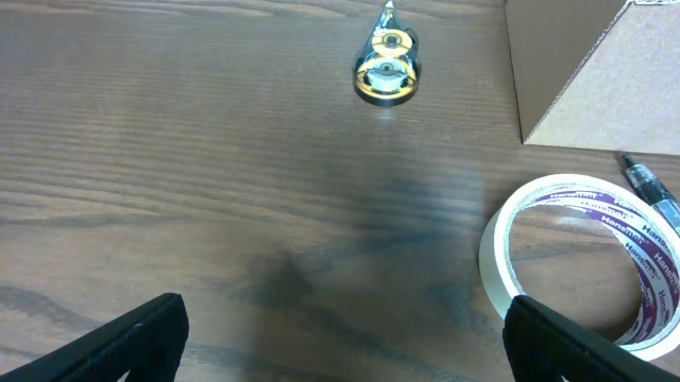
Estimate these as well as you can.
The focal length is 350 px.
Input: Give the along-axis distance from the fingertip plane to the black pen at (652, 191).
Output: 4.1 inches
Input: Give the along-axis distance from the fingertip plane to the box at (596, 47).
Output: 3.6 inches
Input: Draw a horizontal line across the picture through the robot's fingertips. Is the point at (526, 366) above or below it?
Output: Below
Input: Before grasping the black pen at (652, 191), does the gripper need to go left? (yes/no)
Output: No
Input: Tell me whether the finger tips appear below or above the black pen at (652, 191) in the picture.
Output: Below
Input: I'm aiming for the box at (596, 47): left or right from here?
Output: Right
